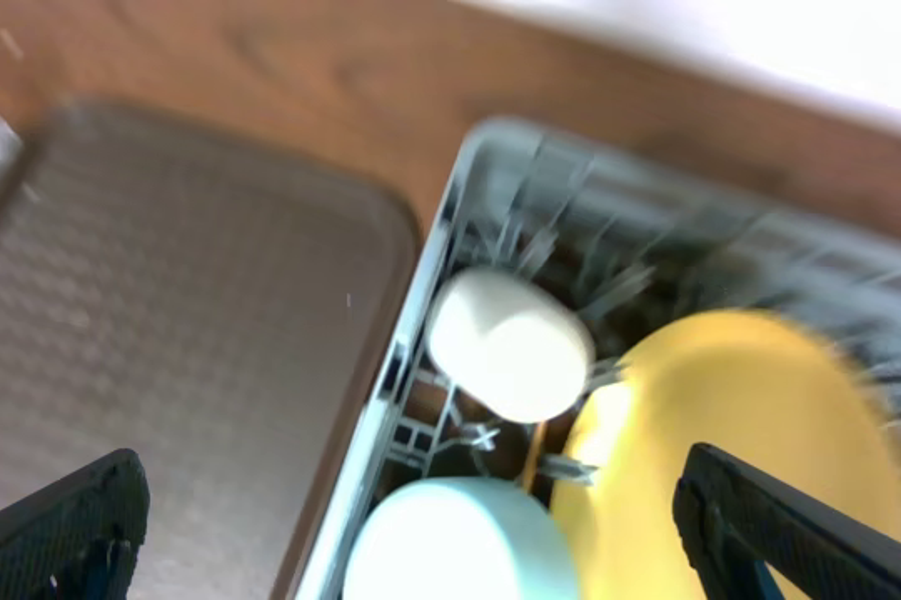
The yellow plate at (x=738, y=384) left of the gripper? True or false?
False

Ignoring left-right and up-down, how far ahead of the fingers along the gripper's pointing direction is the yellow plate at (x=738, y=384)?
The yellow plate at (x=738, y=384) is 5.8 in ahead.

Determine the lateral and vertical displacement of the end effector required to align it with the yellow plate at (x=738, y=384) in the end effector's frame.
The gripper should go 6.3 in right and 2.9 in down.

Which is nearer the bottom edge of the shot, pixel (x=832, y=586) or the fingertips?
Pixel (x=832, y=586) is closer to the bottom edge than the fingertips.

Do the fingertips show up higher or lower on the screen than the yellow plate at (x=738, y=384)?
In the picture, the fingertips appear lower than the yellow plate at (x=738, y=384).

